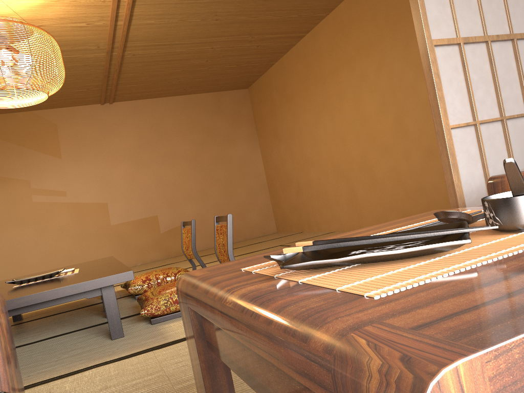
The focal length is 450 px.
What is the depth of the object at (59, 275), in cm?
318.6
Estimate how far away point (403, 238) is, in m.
0.472
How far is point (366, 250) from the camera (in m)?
0.472
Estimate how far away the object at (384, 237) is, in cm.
49.7
